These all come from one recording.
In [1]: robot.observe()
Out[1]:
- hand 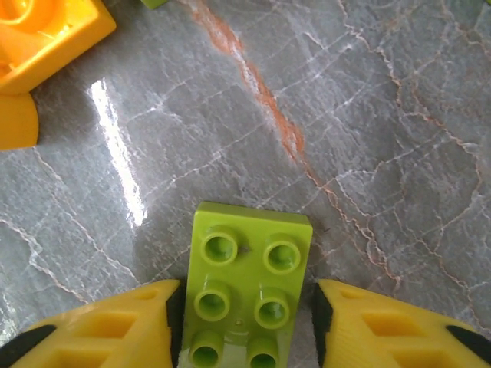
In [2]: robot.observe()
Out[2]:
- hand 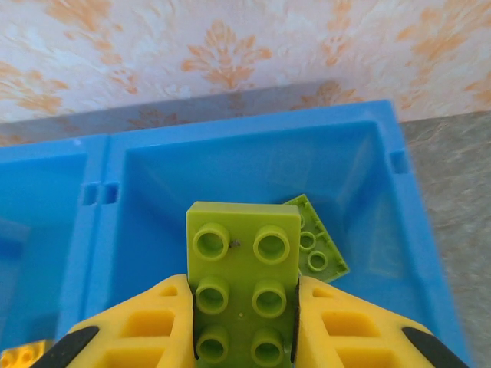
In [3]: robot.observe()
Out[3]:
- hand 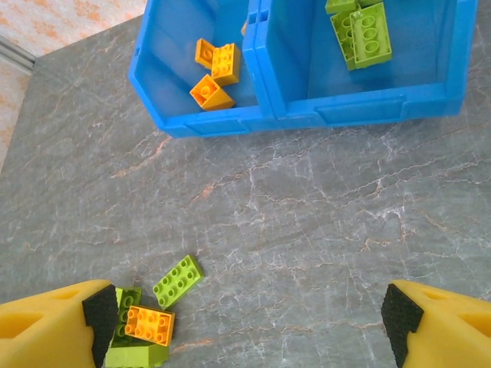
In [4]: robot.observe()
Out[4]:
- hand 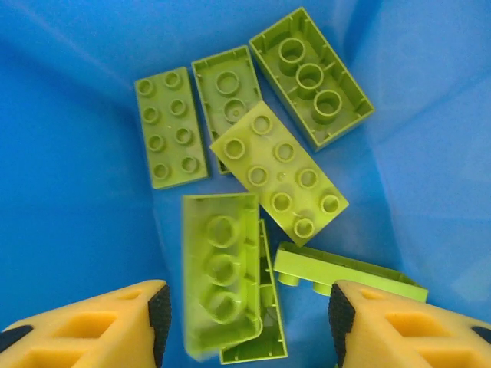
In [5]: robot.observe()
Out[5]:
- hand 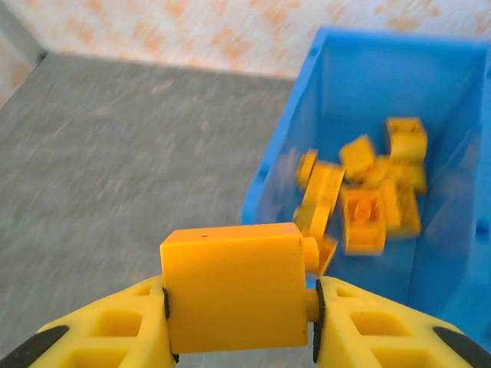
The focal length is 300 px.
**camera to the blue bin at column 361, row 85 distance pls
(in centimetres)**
31.4

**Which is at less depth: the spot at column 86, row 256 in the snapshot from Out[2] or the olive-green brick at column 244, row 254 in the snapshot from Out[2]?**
olive-green brick at column 244, row 254 in the snapshot from Out[2]

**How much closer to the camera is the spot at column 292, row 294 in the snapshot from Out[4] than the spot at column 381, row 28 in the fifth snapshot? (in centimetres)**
16.6

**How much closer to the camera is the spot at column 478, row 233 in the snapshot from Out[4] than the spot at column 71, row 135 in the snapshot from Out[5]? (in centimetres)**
34.8

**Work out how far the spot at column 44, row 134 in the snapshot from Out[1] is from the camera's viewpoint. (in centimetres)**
8.4

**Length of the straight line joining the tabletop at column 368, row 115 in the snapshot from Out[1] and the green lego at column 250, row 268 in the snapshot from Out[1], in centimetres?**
5.3

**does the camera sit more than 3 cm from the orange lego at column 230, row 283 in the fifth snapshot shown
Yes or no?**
yes

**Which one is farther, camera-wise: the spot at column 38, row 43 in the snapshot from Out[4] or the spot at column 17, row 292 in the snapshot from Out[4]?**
spot at column 38, row 43 in the snapshot from Out[4]

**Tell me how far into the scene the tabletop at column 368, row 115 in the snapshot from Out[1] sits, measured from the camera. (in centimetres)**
8.2

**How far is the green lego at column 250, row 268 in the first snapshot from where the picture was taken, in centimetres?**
8.2

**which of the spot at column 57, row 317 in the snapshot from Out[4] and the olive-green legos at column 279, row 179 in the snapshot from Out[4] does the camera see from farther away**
olive-green legos at column 279, row 179 in the snapshot from Out[4]

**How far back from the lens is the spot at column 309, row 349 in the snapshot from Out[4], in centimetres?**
15.7

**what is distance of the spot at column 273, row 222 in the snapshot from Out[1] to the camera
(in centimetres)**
8.0

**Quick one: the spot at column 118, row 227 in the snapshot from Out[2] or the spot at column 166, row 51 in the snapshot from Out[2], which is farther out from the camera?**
spot at column 166, row 51 in the snapshot from Out[2]

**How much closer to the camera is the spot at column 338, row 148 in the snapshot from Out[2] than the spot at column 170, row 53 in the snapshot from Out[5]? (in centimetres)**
30.8

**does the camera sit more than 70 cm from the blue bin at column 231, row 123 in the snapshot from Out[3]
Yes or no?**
no

